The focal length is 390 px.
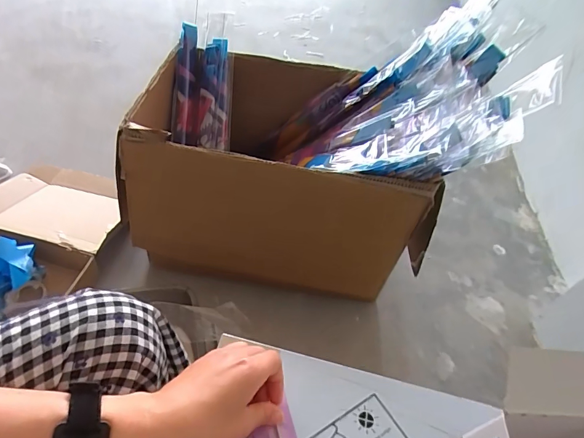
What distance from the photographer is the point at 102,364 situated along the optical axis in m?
0.30

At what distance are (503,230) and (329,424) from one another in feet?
3.84

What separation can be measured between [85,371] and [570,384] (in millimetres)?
367

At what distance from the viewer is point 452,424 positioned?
381mm

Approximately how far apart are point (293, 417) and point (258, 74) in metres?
0.84

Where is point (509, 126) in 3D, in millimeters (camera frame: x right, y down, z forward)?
(352, -151, 664)

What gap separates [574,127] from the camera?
135.8cm

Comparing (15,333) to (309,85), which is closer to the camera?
(15,333)

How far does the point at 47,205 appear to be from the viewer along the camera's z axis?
42.50 inches

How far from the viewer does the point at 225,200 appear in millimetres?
770

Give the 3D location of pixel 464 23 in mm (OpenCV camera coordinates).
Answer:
(352, -403, 832)

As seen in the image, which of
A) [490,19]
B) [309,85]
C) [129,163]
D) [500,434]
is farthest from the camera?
[309,85]

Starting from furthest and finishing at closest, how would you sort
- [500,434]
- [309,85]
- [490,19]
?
[309,85], [490,19], [500,434]

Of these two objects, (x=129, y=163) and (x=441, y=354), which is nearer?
(x=129, y=163)

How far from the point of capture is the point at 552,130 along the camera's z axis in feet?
4.52

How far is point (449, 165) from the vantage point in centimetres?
69.0

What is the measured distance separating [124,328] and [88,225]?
869 millimetres

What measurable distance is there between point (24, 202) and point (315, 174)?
0.90 m

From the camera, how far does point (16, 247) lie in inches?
33.35

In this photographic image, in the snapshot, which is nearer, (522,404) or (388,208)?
(522,404)

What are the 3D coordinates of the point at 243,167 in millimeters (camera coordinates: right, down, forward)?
(-91, -95, 706)

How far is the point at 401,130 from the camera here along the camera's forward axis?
774mm

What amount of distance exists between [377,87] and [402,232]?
0.33m
